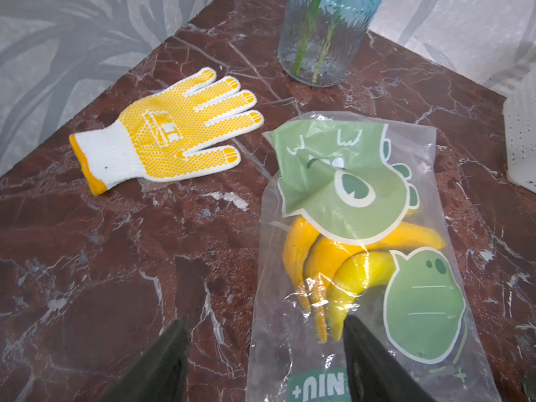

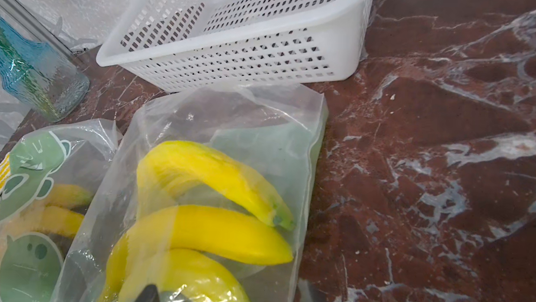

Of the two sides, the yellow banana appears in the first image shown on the right.
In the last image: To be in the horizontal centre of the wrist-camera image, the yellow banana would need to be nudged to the right.
